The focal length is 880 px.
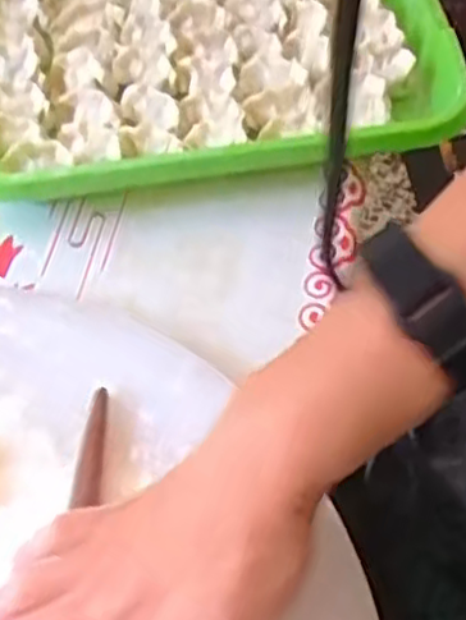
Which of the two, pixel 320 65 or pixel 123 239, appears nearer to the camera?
pixel 123 239

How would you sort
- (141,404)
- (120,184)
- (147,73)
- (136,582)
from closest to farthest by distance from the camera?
1. (136,582)
2. (141,404)
3. (120,184)
4. (147,73)

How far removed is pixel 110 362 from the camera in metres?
0.455

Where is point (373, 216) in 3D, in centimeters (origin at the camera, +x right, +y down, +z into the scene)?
(22.2, -14.7, 138.2)

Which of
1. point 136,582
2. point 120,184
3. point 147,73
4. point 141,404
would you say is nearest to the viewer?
point 136,582

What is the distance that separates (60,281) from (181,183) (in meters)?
0.089

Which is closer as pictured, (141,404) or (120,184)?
(141,404)

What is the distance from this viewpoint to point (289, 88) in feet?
1.817

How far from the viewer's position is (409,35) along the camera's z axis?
59.5cm

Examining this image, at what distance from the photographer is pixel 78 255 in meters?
0.514

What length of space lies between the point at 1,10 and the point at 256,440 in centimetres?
40.4

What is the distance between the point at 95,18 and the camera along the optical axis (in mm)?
596

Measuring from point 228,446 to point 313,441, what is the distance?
3.6cm

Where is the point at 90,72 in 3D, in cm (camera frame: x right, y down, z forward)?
(-8.8, -14.8, 56.0)

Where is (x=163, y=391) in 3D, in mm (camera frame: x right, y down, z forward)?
(-35, 41, 445)

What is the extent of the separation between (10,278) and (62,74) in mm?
146

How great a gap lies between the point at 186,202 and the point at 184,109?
77mm

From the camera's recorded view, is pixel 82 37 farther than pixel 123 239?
Yes

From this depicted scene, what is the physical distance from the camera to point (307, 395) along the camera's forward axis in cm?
32.6

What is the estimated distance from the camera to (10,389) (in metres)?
0.452

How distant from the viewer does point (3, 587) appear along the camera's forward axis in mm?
372

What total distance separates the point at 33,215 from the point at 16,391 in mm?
125

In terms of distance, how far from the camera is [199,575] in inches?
12.87
